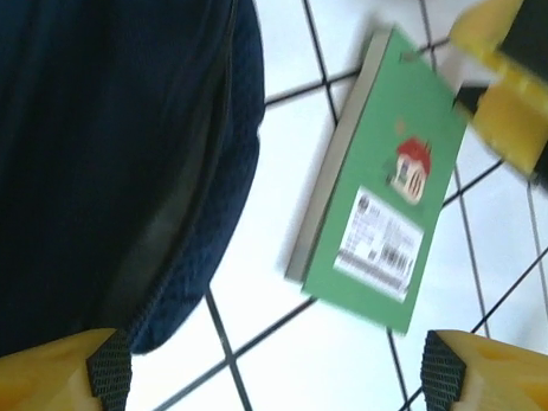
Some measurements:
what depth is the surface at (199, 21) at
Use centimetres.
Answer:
That's 11.6 cm.
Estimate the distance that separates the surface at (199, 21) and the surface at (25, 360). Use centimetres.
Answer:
Roughly 8.5 cm.
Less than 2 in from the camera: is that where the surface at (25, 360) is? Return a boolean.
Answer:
False
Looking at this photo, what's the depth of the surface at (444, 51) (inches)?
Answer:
It's 12.0 in away.
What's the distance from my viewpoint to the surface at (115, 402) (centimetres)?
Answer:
It's roughly 8.9 cm from the lens.
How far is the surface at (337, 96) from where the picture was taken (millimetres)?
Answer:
About 245 mm.
